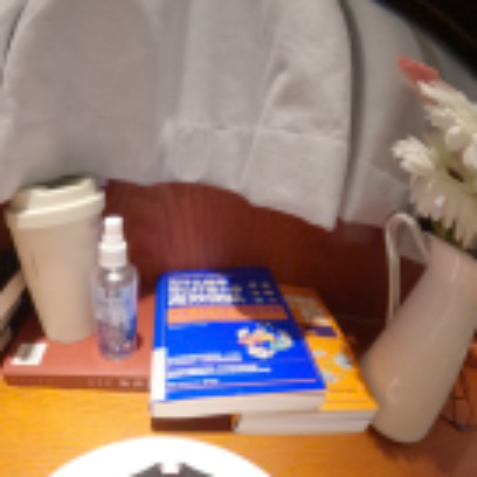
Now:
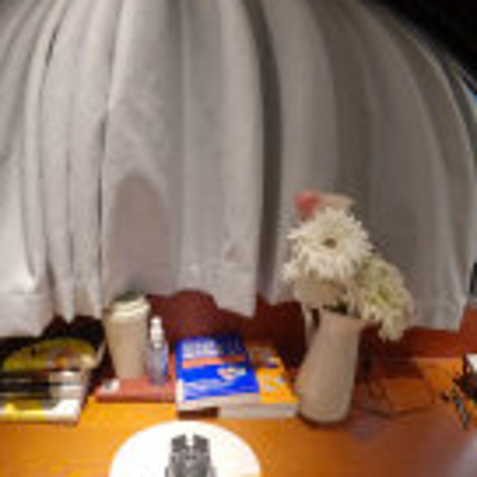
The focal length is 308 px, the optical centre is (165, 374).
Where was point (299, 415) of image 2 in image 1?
[372, 430]
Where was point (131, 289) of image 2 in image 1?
[70, 169]
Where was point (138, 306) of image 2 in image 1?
[77, 195]
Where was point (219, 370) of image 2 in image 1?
[239, 334]
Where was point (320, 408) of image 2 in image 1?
[404, 418]
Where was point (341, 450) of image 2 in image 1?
out of view
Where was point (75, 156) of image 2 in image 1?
out of view
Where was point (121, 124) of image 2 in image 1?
out of view
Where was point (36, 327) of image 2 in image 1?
out of view
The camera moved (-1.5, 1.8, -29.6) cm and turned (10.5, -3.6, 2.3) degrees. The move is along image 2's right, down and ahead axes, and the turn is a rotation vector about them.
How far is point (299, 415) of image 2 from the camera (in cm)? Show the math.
Same point in image 1: (372, 430)
Lens distortion: too large to triangulate
Estimated depth ~ 54.6 cm
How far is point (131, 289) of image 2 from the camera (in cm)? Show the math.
Same point in image 1: (70, 169)
Lens distortion: too large to triangulate
Estimated depth ~ 55.0 cm
